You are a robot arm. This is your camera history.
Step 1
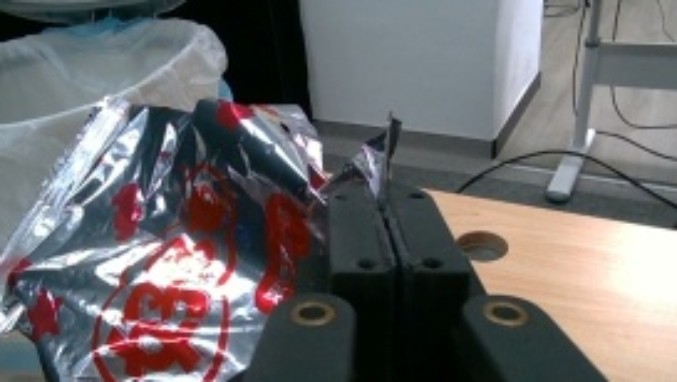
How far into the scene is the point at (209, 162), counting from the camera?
approx. 142 millimetres

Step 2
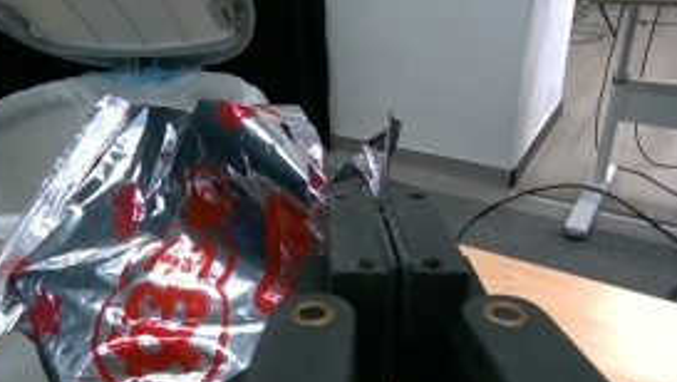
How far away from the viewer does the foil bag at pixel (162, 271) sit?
approx. 120 millimetres

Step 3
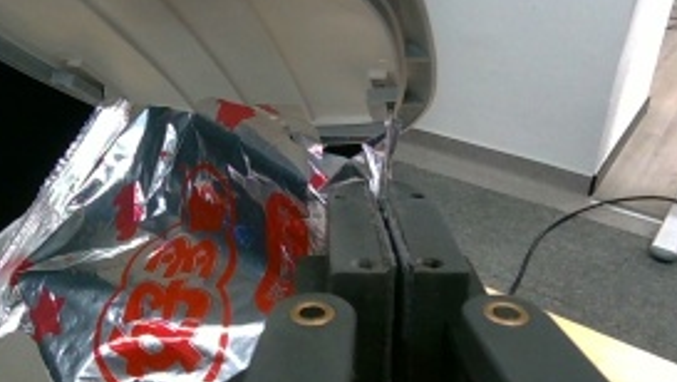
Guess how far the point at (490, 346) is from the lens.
approx. 66 millimetres

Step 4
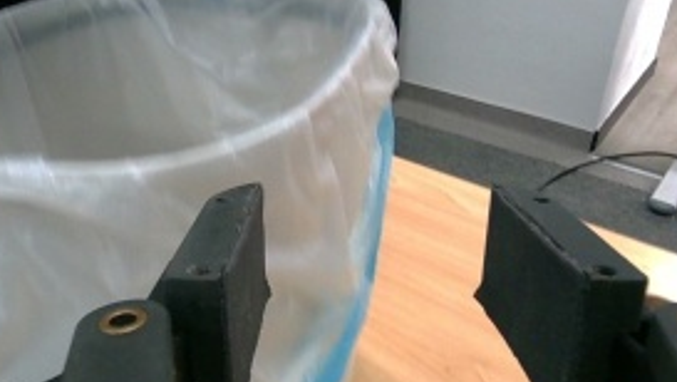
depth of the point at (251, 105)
approx. 311 millimetres

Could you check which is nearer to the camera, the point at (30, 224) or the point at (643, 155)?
the point at (30, 224)

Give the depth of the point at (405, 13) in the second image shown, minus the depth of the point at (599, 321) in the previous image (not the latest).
492 millimetres

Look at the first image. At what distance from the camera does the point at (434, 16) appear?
approx. 1764 millimetres

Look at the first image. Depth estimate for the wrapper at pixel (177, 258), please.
approx. 124 millimetres

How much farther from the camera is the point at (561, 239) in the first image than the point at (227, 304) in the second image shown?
399 millimetres

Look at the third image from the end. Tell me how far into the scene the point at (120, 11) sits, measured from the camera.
approx. 349 millimetres

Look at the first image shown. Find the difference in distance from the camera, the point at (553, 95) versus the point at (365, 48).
approx. 402 millimetres

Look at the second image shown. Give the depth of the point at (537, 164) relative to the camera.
approx. 2022 millimetres

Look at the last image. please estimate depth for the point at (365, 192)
approx. 225 millimetres

